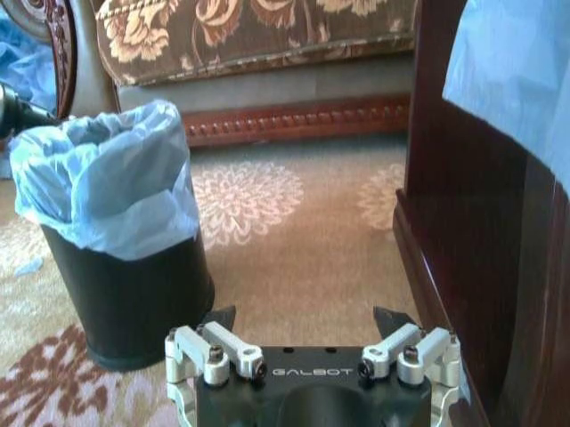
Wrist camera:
From where the picture was taken, the spot at (294, 265) is about 60.6 centimetres away.
Measured from the camera, the closer of the spot at (313, 316) and the spot at (244, 32) is the spot at (313, 316).
From the viewpoint of this photo, the spot at (497, 22) is 23.7 centimetres away.
The distance from the camera to the spot at (270, 277) is 58.5 centimetres.
The spot at (154, 360) is at a depth of 45.7 centimetres.
